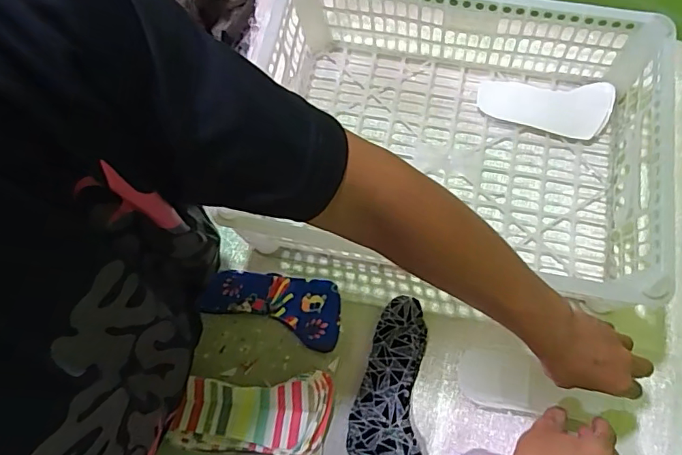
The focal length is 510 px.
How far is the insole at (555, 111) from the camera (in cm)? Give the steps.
Opposite edges: (476, 104), (614, 106)
Physical size ≈ 18.4 cm
Size in pixels = √((614 - 476)² + (106 - 104)²) = 138 px
Distance = focal length × physical size / size in pixels = 510 × 18.4 / 138 = 68.0 cm
